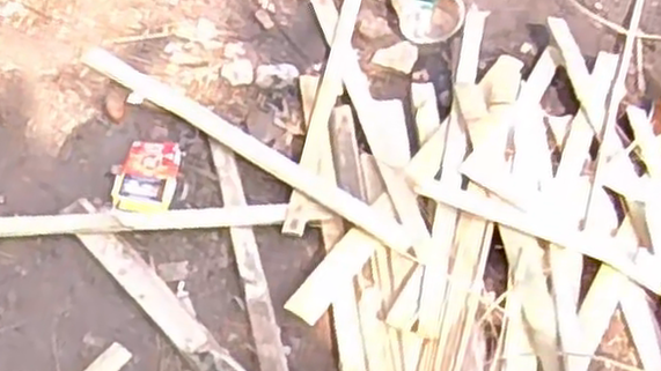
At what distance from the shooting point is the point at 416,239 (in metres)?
0.971

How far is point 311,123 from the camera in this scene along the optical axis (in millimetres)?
1093

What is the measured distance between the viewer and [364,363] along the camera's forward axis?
2.930ft

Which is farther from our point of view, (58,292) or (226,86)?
(226,86)

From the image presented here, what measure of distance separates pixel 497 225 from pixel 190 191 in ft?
1.208

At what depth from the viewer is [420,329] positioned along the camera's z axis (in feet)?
2.980

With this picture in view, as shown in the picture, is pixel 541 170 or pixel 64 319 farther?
pixel 541 170

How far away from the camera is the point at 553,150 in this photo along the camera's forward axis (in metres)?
1.116

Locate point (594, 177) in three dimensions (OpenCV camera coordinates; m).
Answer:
(0.322, -0.010, 1.040)

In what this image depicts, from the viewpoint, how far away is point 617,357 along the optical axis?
944mm

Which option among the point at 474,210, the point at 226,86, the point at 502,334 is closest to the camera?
the point at 502,334

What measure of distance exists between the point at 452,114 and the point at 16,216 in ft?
1.823

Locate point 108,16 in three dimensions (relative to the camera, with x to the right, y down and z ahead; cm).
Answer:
(-32.3, -24.5, 121.7)

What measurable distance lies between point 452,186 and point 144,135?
0.397 meters

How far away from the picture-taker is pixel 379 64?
119.6cm

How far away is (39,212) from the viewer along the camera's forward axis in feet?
3.270

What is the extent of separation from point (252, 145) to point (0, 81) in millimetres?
362

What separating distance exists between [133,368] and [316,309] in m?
0.202

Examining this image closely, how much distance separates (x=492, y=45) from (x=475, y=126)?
0.714ft

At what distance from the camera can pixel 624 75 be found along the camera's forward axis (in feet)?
3.926

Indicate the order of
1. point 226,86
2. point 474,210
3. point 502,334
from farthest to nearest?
point 226,86, point 474,210, point 502,334

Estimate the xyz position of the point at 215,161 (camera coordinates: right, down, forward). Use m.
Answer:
(-0.144, -0.031, 1.062)

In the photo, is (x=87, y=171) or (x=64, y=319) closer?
(x=64, y=319)
